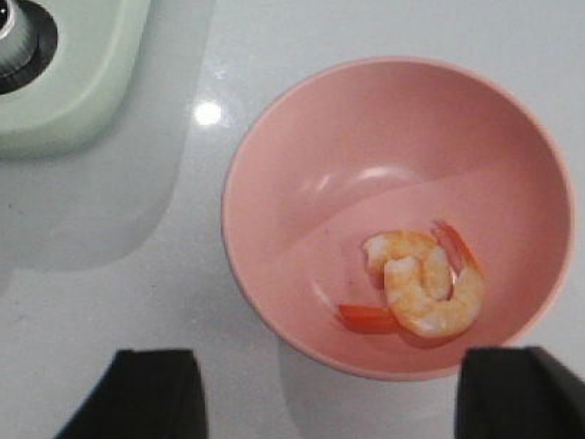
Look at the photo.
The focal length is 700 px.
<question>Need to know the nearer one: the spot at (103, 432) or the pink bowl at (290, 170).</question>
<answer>It's the spot at (103, 432).</answer>
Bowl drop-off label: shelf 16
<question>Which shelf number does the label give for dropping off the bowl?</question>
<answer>Shelf 16</answer>
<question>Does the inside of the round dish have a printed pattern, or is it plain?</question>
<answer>It is plain and smooth, with a slight shine and no printed pattern.</answer>
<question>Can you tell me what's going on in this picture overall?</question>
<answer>A round pink bowl holding peeled, tail-on shrimp sits on a light grey surface. Part of a pale green object with a dark and metallic round fitting shows in the upper left corner. The dark tips of a gripper are visible along the bottom edge.</answer>
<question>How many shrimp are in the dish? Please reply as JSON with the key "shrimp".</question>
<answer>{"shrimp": 2}</answer>
